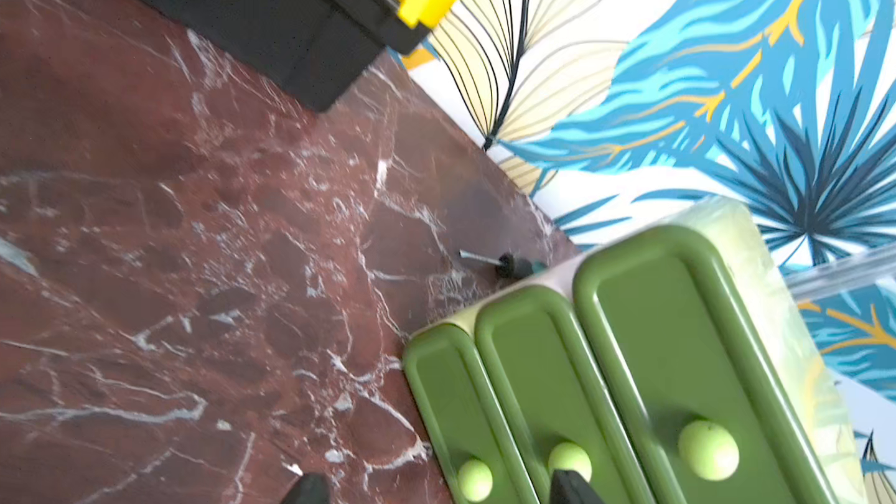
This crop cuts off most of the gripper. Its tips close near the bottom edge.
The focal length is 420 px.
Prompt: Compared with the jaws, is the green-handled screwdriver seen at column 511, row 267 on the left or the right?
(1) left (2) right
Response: (2)

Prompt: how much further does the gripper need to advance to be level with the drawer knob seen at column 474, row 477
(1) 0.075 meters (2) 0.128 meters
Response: (2)

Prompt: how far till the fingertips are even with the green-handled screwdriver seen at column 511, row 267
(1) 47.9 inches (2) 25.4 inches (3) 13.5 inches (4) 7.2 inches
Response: (3)

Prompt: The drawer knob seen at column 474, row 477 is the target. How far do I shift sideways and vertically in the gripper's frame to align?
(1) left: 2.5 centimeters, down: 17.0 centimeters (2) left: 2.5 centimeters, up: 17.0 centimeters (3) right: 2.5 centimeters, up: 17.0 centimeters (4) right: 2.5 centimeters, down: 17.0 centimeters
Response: (4)

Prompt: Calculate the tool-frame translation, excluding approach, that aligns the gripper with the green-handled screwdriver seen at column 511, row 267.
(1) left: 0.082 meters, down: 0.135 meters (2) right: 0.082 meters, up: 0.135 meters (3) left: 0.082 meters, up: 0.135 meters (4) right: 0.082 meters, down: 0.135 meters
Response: (4)

